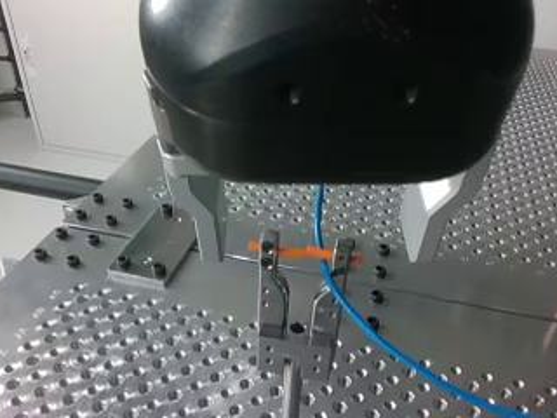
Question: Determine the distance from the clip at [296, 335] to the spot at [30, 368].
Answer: Close to 221 millimetres.

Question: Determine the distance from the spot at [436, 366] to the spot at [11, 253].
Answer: Close to 1466 millimetres.

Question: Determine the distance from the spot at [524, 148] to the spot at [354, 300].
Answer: Close to 352 millimetres.

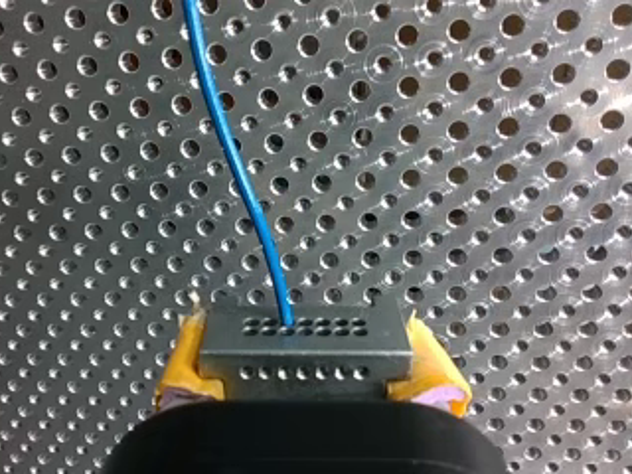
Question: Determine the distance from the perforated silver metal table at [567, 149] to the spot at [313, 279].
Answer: Close to 130 millimetres.

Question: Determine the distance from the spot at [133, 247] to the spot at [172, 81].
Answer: Close to 89 millimetres.

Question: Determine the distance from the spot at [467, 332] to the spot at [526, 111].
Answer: Close to 111 millimetres.

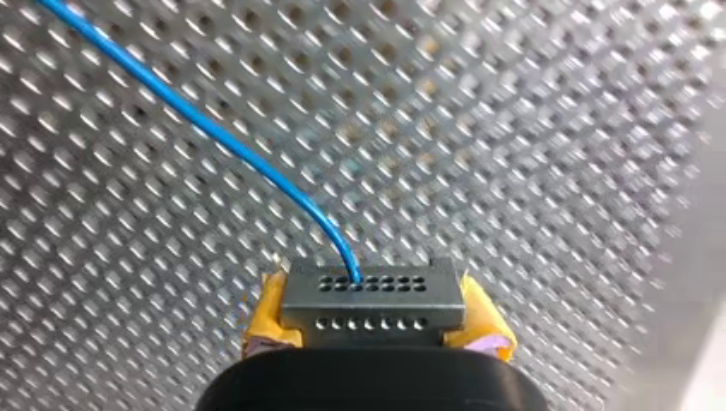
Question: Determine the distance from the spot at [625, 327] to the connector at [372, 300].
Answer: Close to 286 millimetres.

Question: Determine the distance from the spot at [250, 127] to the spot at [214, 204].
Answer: Close to 49 millimetres.

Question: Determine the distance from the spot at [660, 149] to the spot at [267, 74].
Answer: Close to 204 millimetres.

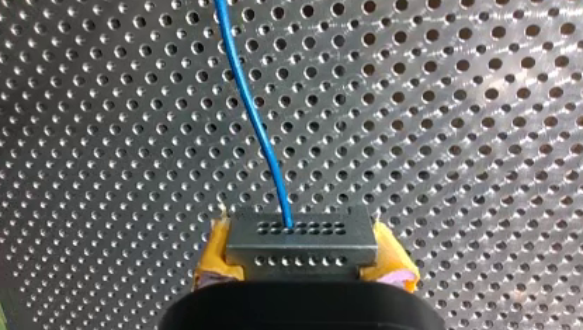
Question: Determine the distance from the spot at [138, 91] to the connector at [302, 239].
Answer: Close to 256 millimetres.

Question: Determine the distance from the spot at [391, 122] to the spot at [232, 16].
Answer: Close to 132 millimetres.

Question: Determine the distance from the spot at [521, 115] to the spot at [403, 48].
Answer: Close to 92 millimetres.

